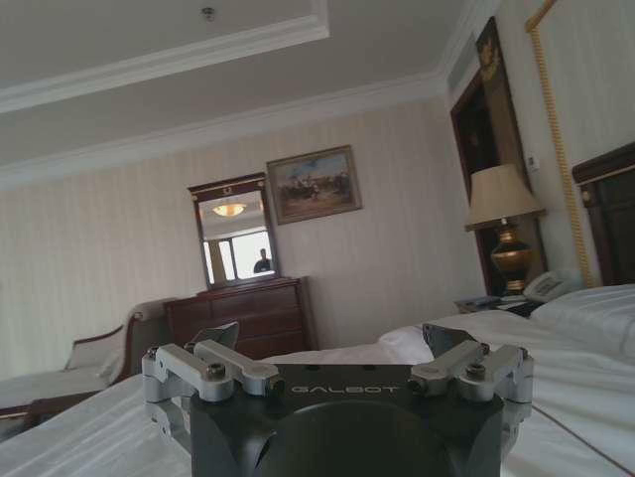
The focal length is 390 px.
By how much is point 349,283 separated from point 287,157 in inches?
51.32

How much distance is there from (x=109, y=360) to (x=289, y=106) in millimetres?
2674

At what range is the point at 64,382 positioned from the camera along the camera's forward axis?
317.6cm

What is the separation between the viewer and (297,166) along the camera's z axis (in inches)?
142.63

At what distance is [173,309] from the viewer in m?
3.207

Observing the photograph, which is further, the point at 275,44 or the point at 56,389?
the point at 56,389

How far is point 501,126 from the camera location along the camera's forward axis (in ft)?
8.169

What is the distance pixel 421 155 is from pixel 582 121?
1.841 meters

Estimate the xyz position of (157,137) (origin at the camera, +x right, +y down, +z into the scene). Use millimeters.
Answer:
(-1486, -1001, 3705)

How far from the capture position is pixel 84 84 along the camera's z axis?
2.745 meters

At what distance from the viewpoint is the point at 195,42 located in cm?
263.8

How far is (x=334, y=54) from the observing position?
2920mm

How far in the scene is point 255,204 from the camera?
362.5 cm

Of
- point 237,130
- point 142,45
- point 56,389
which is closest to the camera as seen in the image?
point 142,45

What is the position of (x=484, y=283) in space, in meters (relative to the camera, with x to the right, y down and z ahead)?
(1.497, 0.360, 3.379)

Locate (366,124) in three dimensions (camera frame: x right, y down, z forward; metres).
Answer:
(0.497, -1.085, 3.588)

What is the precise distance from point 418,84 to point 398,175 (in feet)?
2.806

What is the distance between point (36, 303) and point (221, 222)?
2.044 metres

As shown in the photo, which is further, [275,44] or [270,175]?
[270,175]

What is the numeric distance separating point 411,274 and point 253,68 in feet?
7.062

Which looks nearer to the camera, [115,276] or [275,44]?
[275,44]

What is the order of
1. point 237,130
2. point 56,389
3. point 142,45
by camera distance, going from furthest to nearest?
1. point 237,130
2. point 56,389
3. point 142,45

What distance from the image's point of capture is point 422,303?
136.50 inches
